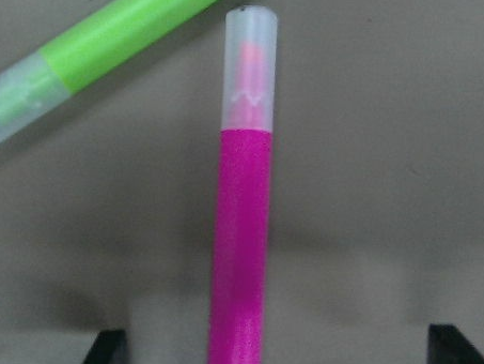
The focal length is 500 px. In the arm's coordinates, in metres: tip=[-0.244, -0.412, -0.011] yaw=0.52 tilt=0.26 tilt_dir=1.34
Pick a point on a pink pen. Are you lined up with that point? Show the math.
Pink pen: pixel (240, 258)
Where the gripper would land: (273, 339)
Gap right in the picture ≈ -0.014 m
Gap up in the picture ≈ 0.029 m
Picture right, in the arm's axes = (cos(yaw), sin(yaw)) = (cos(0.52), sin(0.52)) = (0.868, 0.497)
Picture up, in the arm's axes = (-sin(yaw), cos(yaw)) = (-0.497, 0.868)
Move = gap right × picture right + gap up × picture up = -0.014 × (0.868, 0.497) + 0.029 × (-0.497, 0.868) = (-0.027, 0.018) m
Target = tip + move = (-0.244, -0.412) + (-0.027, 0.018) = (-0.271, -0.394) m
Length of the move = √((-0.027)² + 0.018²) = 0.032 m
Lined up (within 0.02 m)? 0.032 ≥ 0.02, so no
